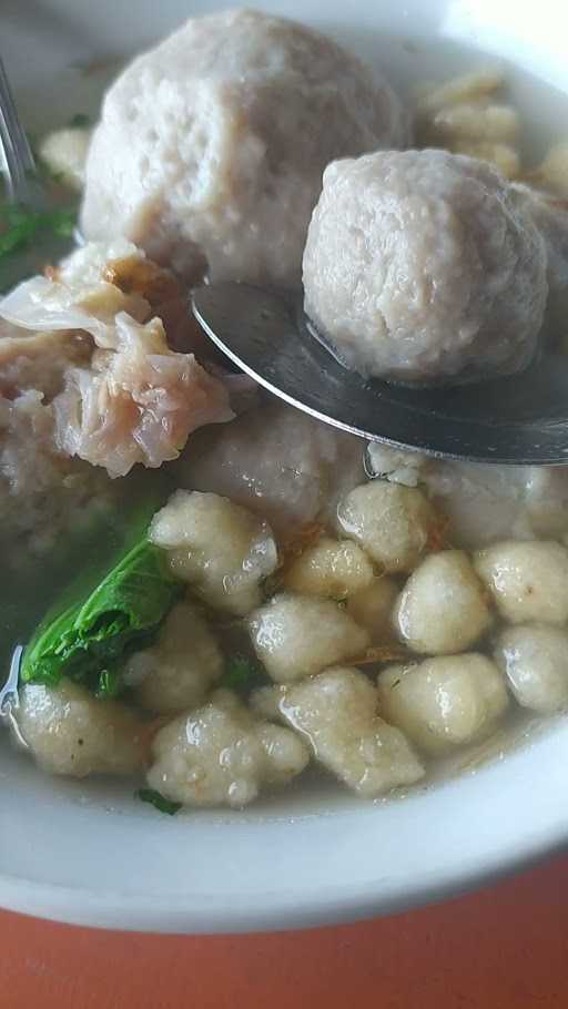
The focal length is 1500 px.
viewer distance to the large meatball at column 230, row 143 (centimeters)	27.1
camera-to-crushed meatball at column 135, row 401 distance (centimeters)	26.0
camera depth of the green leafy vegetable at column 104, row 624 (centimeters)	24.7
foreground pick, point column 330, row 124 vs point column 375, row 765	point column 375, row 765
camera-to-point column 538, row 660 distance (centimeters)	24.8
